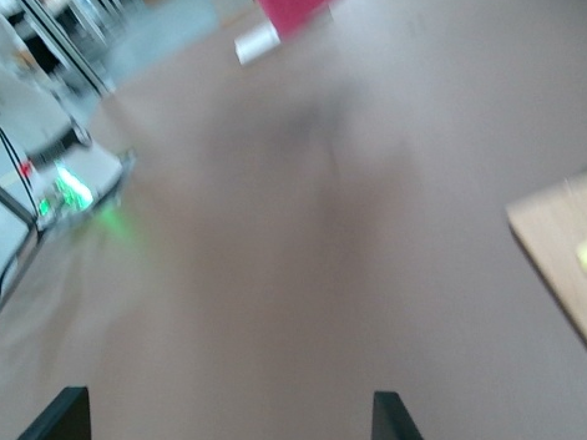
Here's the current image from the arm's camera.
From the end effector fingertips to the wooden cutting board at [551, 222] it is 399 mm.
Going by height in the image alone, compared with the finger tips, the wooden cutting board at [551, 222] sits higher.
